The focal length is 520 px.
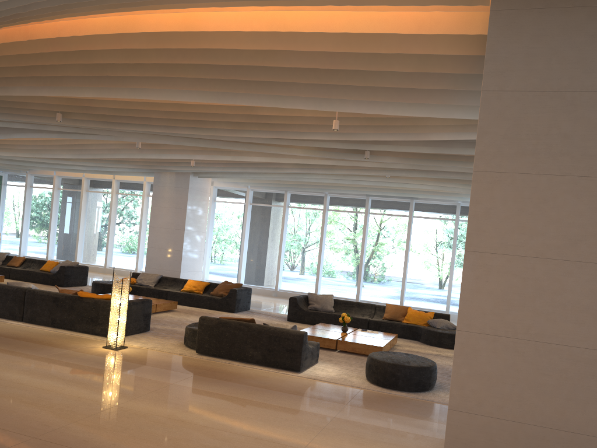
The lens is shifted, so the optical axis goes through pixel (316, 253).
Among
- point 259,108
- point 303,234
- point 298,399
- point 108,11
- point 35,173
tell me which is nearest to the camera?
point 108,11

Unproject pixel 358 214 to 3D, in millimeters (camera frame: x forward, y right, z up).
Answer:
(16475, 1352, 1258)

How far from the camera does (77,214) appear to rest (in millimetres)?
19873

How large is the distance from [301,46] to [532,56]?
8.12 ft

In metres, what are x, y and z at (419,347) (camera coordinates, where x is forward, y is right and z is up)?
(10.21, 2.03, -1.85)

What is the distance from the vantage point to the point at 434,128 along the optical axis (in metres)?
7.41

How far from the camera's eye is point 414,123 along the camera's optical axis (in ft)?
24.4

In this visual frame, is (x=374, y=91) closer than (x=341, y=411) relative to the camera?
No

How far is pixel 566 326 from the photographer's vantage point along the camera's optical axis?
3813mm

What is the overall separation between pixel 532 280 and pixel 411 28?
8.86ft

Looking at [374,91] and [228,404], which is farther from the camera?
[374,91]

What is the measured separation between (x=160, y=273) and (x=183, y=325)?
609cm

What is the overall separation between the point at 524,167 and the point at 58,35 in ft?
17.7

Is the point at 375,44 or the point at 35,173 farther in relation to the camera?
the point at 35,173

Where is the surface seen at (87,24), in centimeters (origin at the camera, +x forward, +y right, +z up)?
(588, -260, 260)

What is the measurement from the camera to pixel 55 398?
5.21 metres

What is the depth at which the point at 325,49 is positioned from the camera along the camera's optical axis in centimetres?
542

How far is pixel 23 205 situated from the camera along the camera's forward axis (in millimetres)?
20709

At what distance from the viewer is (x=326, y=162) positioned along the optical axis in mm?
10738

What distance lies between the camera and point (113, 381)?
5993 millimetres

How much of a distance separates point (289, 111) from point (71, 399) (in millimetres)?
5015

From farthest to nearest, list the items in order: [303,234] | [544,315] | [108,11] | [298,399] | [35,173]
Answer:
[35,173]
[303,234]
[298,399]
[108,11]
[544,315]

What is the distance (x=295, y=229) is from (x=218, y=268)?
3123 mm
